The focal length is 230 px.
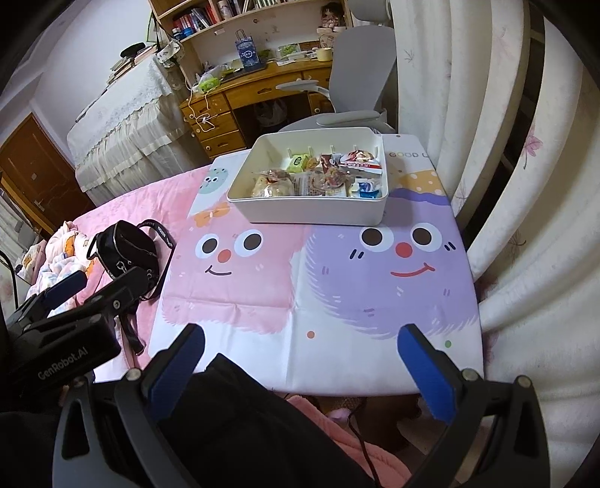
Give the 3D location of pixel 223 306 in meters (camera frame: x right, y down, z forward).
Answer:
(-0.150, 0.093, 0.420)

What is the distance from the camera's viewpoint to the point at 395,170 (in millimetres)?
498

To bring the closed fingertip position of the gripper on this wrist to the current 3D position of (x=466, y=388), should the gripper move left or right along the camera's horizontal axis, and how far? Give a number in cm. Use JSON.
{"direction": "right", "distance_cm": 6.2}

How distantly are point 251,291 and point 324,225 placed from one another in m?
0.194

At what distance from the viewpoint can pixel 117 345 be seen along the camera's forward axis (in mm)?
74

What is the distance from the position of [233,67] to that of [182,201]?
1.227 meters

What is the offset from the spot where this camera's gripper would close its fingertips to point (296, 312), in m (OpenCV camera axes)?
(-0.009, 0.055, 0.255)

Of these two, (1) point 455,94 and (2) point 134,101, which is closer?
(1) point 455,94

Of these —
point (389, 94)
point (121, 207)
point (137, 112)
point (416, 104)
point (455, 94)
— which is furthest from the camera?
point (137, 112)

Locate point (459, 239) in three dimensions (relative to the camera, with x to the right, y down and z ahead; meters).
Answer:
(0.314, -0.038, 0.378)

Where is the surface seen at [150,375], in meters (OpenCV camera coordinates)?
(-0.060, 0.047, 0.068)

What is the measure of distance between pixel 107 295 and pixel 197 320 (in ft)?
1.180

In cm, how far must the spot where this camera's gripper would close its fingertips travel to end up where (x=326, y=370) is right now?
24.4

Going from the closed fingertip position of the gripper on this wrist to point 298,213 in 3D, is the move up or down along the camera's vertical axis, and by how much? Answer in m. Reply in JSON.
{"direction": "up", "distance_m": 0.123}

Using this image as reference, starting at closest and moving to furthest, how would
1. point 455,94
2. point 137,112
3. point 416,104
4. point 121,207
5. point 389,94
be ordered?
point 455,94 → point 416,104 → point 389,94 → point 121,207 → point 137,112

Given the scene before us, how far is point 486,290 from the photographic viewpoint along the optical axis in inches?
14.74

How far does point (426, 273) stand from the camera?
1.198 feet

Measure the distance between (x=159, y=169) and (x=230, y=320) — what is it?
165.8cm

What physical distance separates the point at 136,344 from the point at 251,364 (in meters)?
0.475

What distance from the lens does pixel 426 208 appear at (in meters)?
0.429

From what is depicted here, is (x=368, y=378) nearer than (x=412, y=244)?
Yes

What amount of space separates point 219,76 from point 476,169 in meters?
1.647

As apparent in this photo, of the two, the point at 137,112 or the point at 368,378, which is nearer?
the point at 368,378

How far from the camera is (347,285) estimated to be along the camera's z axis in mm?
388

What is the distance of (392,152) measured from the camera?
53.5cm

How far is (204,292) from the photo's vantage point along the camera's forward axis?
446 mm

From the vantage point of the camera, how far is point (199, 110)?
1161 mm
